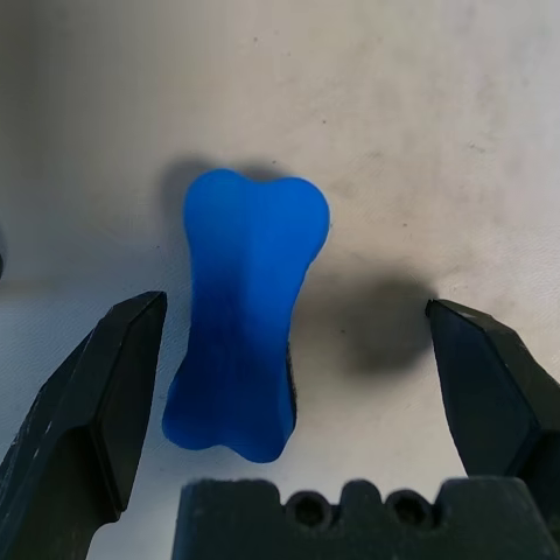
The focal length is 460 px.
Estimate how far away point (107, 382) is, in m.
0.084
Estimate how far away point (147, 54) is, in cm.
13.2
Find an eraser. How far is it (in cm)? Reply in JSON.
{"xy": [245, 313], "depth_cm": 12.8}
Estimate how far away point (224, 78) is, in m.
0.133
